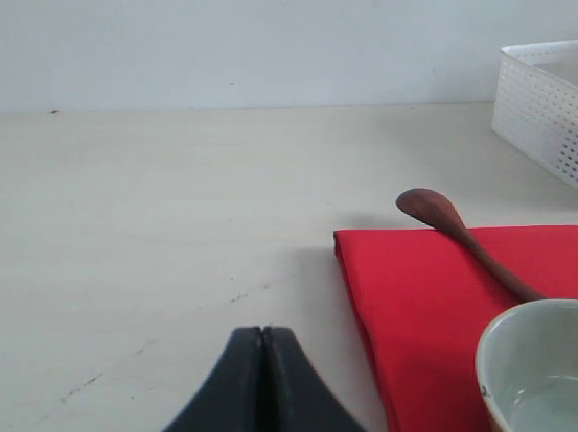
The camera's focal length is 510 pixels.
1. If this photo were placed immediately to the left of another photo, would the bowl at x=537, y=350 be closer to the join than to this photo's outer edge?
yes
2. If the goal is to get the bowl at x=537, y=350 farther from the photo's vertical midline, should I tap its left or right side?
left
